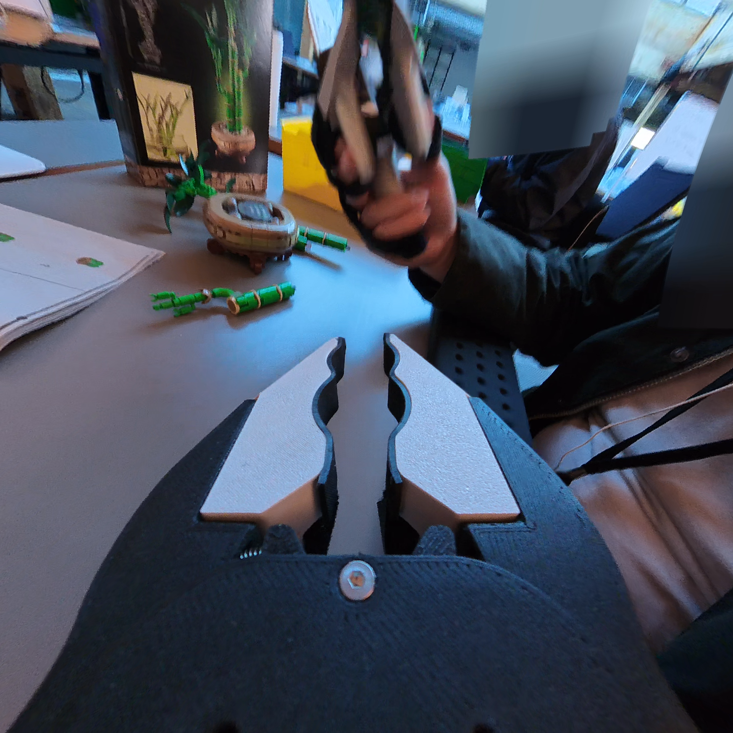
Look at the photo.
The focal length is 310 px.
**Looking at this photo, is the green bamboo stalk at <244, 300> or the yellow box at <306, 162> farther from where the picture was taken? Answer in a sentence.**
It would be the yellow box.

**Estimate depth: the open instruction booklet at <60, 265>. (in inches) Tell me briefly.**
Approximately 10.6 inches.

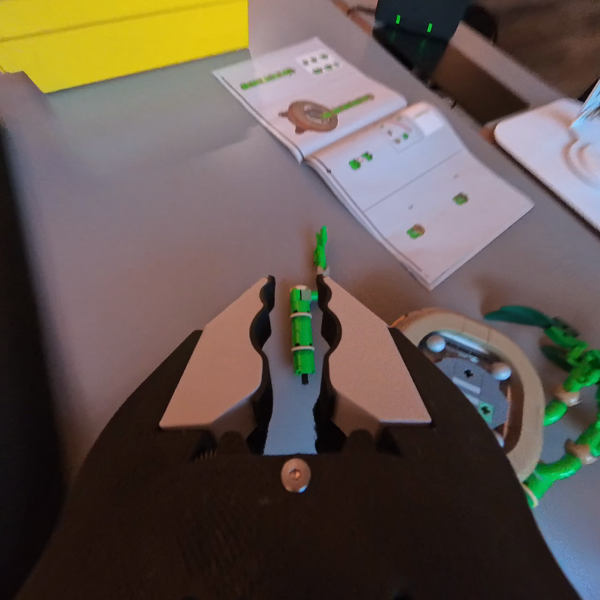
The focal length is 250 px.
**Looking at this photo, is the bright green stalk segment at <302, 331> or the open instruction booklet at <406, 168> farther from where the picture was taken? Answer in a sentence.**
It would be the open instruction booklet.

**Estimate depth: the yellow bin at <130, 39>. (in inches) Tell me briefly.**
Approximately 11.4 inches.

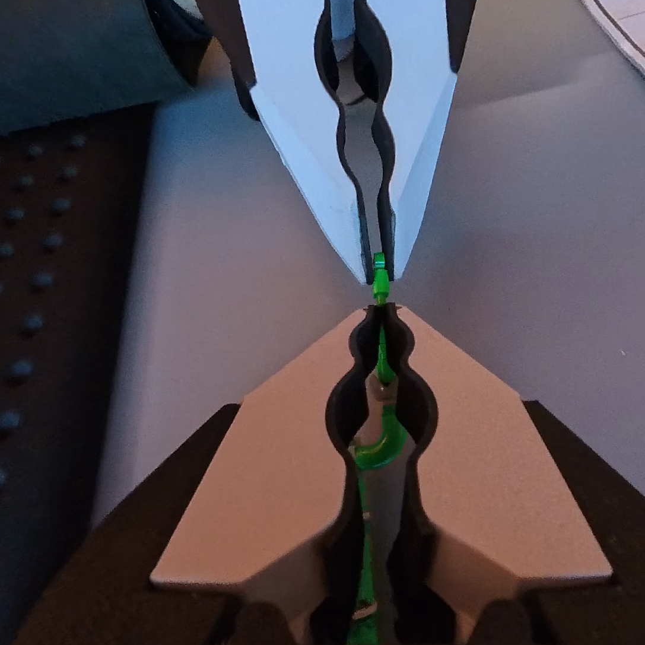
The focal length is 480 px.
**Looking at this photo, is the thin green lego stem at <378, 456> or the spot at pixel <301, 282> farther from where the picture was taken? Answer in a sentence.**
It would be the spot at pixel <301, 282>.

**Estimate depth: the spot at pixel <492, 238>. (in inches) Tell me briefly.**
Approximately 8.0 inches.

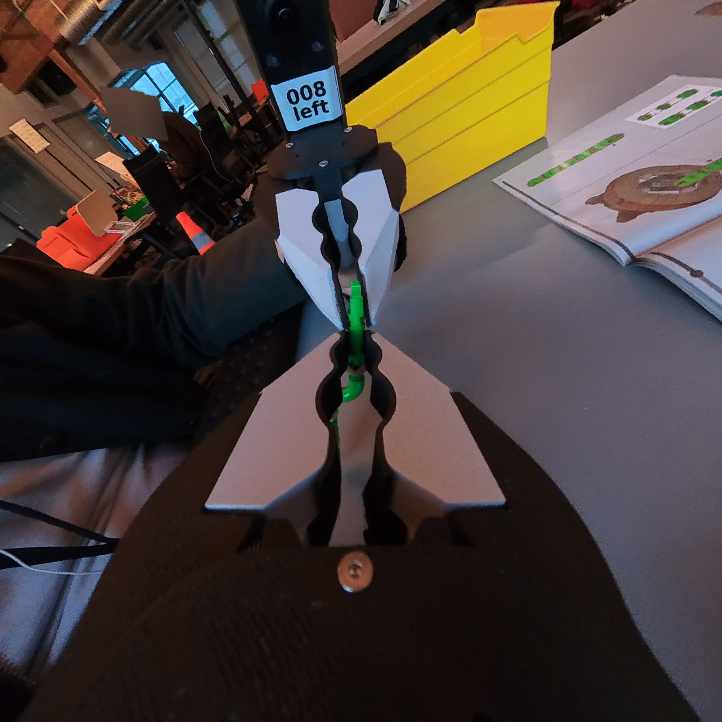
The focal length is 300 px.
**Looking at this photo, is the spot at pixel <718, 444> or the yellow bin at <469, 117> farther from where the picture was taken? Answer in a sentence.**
It would be the yellow bin at <469, 117>.

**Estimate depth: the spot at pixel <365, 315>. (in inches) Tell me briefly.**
Approximately 5.3 inches.

